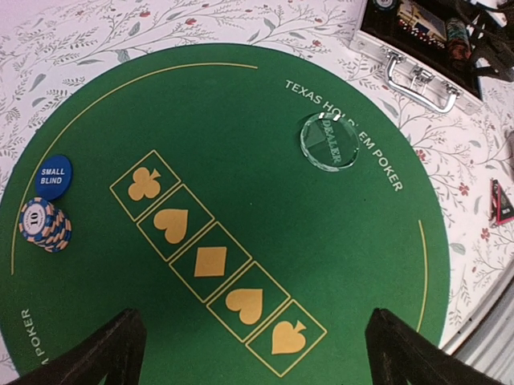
measured fingertip distance to the blue small-blind disc @ <54, 176> - 24.5 cm
camera-to-case handle @ <395, 58> distance - 27.8 cm
left or right from the gripper to the case handle @ <395, 58> - Right
Image-frame vertical shift to point the fingers at the case handle @ <395, 58> - Up
